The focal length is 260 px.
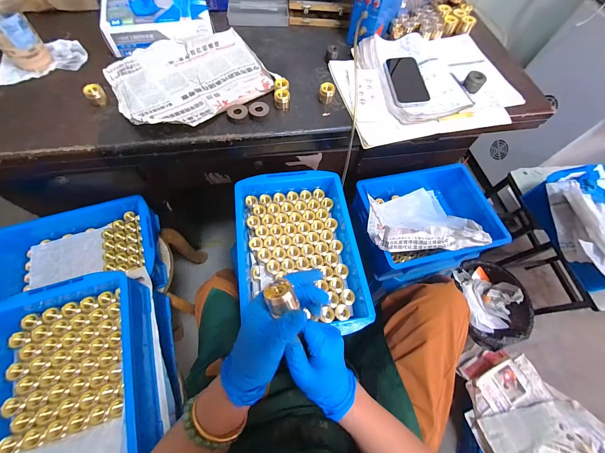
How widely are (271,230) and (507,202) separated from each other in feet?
4.189

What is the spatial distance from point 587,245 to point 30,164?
1414 mm

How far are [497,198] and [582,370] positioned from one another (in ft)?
2.638

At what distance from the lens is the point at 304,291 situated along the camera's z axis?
0.279 meters

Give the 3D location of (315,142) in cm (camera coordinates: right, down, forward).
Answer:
(2.9, -18.0, 54.7)

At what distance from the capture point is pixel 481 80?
0.565 m

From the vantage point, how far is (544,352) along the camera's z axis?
1.108 m

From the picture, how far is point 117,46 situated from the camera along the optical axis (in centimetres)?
54.5

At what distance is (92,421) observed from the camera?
1.410ft

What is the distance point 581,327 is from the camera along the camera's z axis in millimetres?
1115

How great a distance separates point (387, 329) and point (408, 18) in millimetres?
781

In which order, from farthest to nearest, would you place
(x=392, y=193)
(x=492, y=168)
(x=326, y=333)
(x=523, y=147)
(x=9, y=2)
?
(x=492, y=168) > (x=523, y=147) > (x=392, y=193) > (x=9, y=2) > (x=326, y=333)

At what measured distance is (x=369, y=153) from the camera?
0.733 metres

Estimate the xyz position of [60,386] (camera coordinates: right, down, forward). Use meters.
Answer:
(-0.420, 0.277, 0.443)

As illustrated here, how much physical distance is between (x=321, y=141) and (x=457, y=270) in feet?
2.337

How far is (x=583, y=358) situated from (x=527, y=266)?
0.413 metres

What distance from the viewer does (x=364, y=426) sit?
1.021 feet

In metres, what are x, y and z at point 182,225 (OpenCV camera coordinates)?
(-0.409, -0.004, 0.868)

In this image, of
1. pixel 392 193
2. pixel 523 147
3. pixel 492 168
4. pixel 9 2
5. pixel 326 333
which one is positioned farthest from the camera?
pixel 492 168

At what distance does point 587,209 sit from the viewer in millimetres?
654

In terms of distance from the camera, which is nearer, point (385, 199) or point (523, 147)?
point (385, 199)

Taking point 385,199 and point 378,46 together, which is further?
point 385,199

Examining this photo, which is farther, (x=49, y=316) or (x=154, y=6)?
(x=154, y=6)
